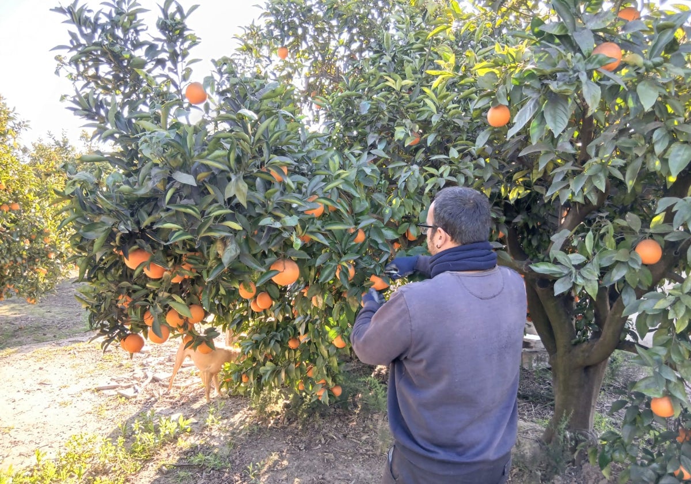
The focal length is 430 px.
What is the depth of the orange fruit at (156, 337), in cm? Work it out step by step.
Edge pixels: (147, 333), (169, 333)
Real size ≈ 8.9 cm
Size in pixels = 169 − 147 = 22 px
Depth = focal length × real size / size in pixels = 430 × 8.9 / 22 = 174.0 cm
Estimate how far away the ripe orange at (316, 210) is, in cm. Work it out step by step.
Edge pixels: (317, 195), (311, 215)
Real size ≈ 7.8 cm
Size in pixels = √((317 − 311)² + (215 − 195)²) = 21 px
Depth = focal length × real size / size in pixels = 430 × 7.8 / 21 = 159.7 cm
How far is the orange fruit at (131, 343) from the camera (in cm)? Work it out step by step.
Edge pixels: (120, 343), (144, 343)
Real size ≈ 11.0 cm
Size in pixels = 144 − 120 = 24 px
Depth = focal length × real size / size in pixels = 430 × 11.0 / 24 = 197.1 cm
